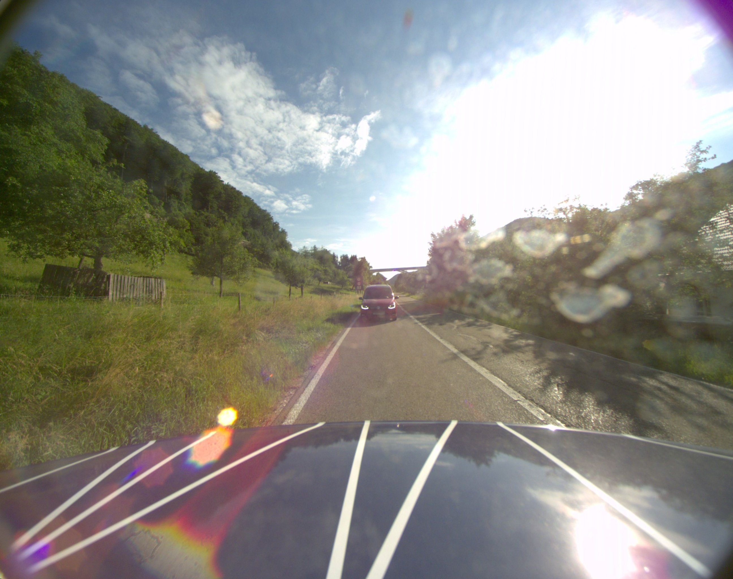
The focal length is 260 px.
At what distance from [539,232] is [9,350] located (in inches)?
780

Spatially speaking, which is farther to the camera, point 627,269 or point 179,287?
point 179,287

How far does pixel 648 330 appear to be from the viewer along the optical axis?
781 cm

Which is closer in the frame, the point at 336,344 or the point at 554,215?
the point at 336,344

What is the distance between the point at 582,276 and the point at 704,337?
3.07m

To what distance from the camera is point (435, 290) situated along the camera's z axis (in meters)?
29.5

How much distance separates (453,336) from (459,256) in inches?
711

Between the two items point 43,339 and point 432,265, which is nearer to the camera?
point 43,339

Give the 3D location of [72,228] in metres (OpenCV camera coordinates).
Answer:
(-9.06, -1.95, 7.88)

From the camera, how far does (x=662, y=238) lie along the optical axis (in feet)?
35.7

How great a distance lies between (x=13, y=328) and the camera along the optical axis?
4.82 meters

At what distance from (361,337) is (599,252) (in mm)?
9188

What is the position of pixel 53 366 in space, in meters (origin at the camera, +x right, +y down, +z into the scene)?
(-4.47, 1.05, 3.66)

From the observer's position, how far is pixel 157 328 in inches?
233

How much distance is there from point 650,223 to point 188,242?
6176cm

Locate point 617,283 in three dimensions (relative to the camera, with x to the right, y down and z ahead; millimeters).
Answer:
(8339, -301, 8615)

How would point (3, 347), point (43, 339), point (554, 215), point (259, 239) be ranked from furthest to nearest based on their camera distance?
point (259, 239) → point (554, 215) → point (43, 339) → point (3, 347)

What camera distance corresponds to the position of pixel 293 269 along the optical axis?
80.5ft

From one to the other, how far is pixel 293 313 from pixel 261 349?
4.23m

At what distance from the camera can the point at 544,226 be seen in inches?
600

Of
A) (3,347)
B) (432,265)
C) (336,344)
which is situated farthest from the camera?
(432,265)

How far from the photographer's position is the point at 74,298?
7898 mm

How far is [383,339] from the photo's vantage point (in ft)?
27.7
